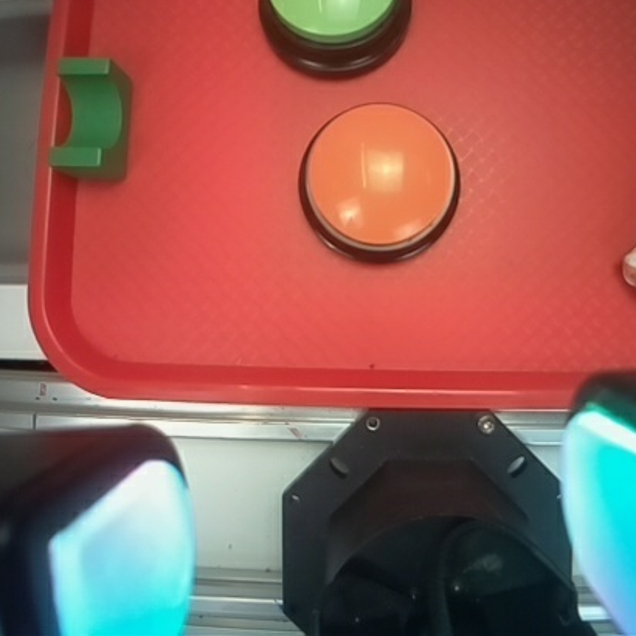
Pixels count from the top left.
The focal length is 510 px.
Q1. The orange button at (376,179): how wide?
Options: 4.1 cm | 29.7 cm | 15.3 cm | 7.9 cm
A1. 7.9 cm

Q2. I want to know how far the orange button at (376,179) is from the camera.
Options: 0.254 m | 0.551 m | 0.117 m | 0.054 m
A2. 0.254 m

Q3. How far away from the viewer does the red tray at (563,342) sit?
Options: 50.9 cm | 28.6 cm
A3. 28.6 cm

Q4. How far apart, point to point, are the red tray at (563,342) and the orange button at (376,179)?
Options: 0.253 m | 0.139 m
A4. 0.139 m

